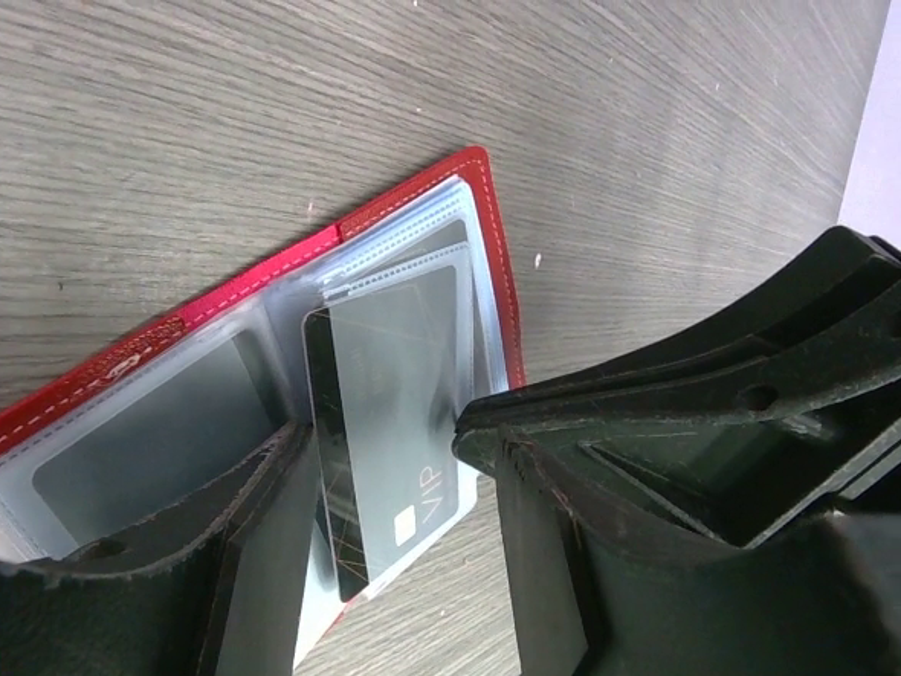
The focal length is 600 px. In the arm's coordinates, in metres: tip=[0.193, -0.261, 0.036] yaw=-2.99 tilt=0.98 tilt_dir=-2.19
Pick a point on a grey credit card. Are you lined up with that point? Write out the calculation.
Grey credit card: at (381, 350)
Going straight down, the gripper lands at: (364, 429)
Offset right in the image ≈ 0.005 m
Offset up in the image ≈ 0.020 m
Image right, in the arm's axes = (cos(yaw), sin(yaw)) = (cos(-2.99), sin(-2.99)) = (-0.989, -0.151)
Image up, in the arm's axes = (-sin(yaw), cos(yaw)) = (0.151, -0.989)
Move = offset right × image right + offset up × image up = 0.005 × (-0.989, -0.151) + 0.020 × (0.151, -0.989) = (-0.002, -0.021) m
Goal = tip + move = (0.193, -0.261) + (-0.002, -0.021) = (0.191, -0.282) m
Length of the move = √((-0.002)² + (-0.021)²) = 0.021 m
Lined up (within 0.02 m)? 0.021 ≥ 0.02, so no
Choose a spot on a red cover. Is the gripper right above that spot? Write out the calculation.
Red cover: at (5, 431)
Going straight down, the gripper lands at: (364, 429)
Offset right in the image ≈ -0.077 m
Offset up in the image ≈ 0.016 m
Image right, in the arm's axes = (cos(yaw), sin(yaw)) = (cos(-2.99), sin(-2.99)) = (-0.989, -0.151)
Image up, in the arm's axes = (-sin(yaw), cos(yaw)) = (0.151, -0.989)
Move = offset right × image right + offset up × image up = -0.077 × (-0.989, -0.151) + 0.016 × (0.151, -0.989) = (0.079, -0.004) m
Goal = tip + move = (0.193, -0.261) + (0.079, -0.004) = (0.272, -0.265) m
Length of the move = √(0.079² + (-0.004)²) = 0.079 m
Lined up (within 0.02 m)? 0.079 ≥ 0.02, so no
